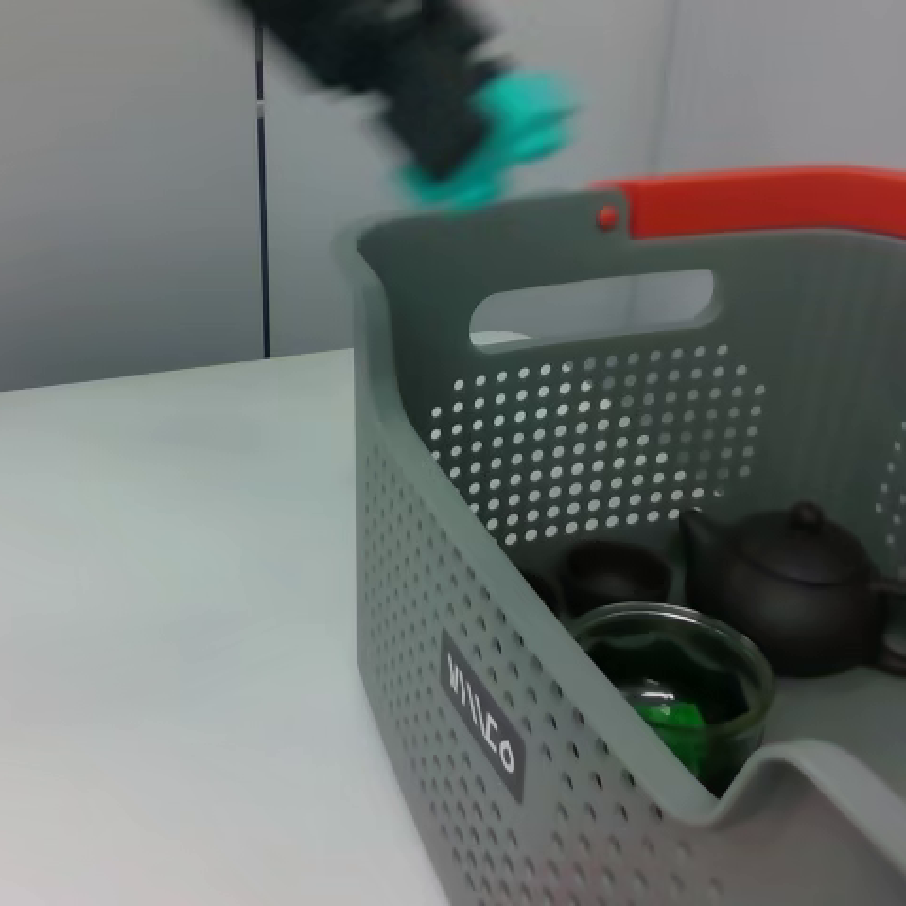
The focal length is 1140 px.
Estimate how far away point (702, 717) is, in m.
0.456
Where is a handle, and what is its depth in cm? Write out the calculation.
Position in the image: (755, 203)
Edge pixels: (749, 169), (749, 229)
Size in the image = 229 - 169 = 60 px
Physical size ~ 2.4 cm
Depth = focal length * physical size / size in the image = 1140 * 2.4 / 60 = 45.6 cm
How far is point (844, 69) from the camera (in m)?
0.658
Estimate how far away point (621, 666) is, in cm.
47.3
